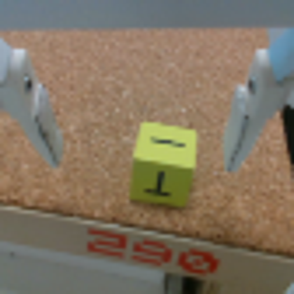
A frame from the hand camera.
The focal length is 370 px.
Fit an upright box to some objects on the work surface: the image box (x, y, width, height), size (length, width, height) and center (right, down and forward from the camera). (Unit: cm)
yellow cube: [130, 122, 66, 84], [3.4, 3.3, 3.5], [0.9, 1.2, 21.8] cm

